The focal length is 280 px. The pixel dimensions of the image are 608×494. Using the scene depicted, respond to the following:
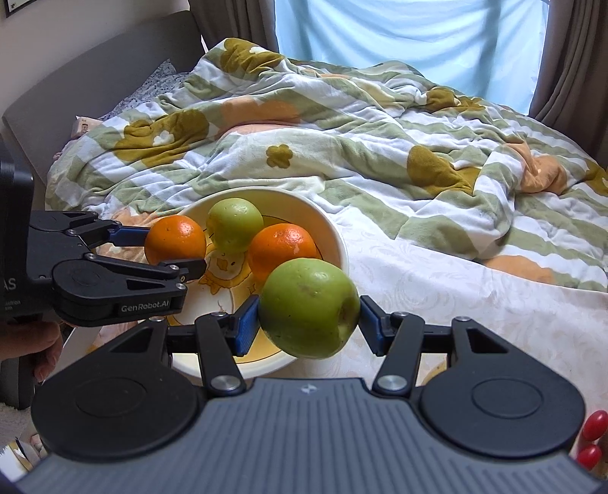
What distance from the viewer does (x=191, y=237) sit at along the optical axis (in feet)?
0.724

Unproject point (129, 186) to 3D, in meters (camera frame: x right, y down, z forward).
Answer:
(-0.485, -0.128, 0.659)

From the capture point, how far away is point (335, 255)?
23.3cm

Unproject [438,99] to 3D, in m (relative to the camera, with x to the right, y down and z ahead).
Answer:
(0.441, -0.449, 0.803)

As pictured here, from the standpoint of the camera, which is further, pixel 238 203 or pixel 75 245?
pixel 238 203

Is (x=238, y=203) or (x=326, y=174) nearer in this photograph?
(x=238, y=203)

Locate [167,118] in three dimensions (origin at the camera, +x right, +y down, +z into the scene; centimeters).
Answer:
(-44.5, -36.4, 76.9)

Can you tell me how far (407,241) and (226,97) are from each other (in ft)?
2.454

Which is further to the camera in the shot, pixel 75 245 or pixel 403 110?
pixel 403 110

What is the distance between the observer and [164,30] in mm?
963

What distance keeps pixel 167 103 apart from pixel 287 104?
0.444 metres

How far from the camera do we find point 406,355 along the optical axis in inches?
2.71

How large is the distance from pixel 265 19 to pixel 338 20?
0.342 m

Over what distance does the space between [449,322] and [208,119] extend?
0.804 m

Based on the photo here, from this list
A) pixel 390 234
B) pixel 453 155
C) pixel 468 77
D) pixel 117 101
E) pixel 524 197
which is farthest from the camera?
pixel 468 77

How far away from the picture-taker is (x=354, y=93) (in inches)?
28.94

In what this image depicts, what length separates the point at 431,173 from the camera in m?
0.550

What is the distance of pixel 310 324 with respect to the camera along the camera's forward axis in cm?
10.8

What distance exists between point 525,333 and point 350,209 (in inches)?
15.24

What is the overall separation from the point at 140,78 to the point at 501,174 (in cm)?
135.0

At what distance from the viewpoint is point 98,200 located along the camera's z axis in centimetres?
64.8

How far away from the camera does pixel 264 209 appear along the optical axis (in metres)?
0.289

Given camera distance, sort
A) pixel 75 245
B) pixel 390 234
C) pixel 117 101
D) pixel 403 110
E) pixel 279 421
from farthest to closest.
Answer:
1. pixel 117 101
2. pixel 403 110
3. pixel 390 234
4. pixel 75 245
5. pixel 279 421
